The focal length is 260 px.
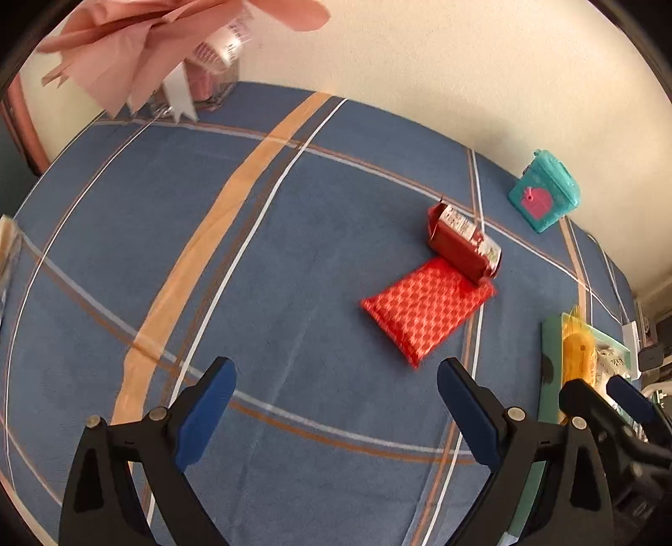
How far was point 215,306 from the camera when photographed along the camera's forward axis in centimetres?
16.3

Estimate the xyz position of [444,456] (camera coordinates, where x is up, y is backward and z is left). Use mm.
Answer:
(-124, -148, -81)

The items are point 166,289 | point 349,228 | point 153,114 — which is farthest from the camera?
point 153,114

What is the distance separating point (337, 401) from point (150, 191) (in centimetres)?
24.6

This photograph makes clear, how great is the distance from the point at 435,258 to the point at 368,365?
10.3 centimetres

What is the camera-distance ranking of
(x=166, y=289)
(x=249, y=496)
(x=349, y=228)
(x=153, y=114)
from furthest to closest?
(x=153, y=114) → (x=349, y=228) → (x=166, y=289) → (x=249, y=496)

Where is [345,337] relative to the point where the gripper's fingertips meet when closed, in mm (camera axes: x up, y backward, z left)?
(2, -41, -7)

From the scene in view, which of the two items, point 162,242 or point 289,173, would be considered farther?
point 289,173

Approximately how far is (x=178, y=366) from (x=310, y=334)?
3.66 inches

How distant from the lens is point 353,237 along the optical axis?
0.663ft

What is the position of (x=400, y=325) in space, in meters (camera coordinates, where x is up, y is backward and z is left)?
(-0.025, -0.170, -0.045)

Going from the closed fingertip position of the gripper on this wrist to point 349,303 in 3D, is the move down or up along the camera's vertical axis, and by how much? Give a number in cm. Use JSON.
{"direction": "up", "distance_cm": 2.4}

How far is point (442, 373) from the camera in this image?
0.340 feet

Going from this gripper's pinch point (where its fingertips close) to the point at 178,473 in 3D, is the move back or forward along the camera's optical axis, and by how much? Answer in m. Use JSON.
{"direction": "back", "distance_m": 0.087}

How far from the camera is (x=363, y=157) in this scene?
0.24 m

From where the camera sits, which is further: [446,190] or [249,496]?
[446,190]

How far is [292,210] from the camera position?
0.666 feet

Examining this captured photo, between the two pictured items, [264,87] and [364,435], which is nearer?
[364,435]

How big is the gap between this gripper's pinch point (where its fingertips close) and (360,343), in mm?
45

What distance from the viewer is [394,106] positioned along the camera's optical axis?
0.29m

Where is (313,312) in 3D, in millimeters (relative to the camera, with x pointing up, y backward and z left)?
(-16, -174, 14)

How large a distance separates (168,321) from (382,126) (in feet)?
1.04

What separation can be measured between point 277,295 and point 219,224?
0.258 ft

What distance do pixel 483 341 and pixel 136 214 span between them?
327mm

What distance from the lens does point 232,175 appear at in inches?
8.21

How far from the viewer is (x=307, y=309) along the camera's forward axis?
0.572ft

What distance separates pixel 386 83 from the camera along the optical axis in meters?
0.27
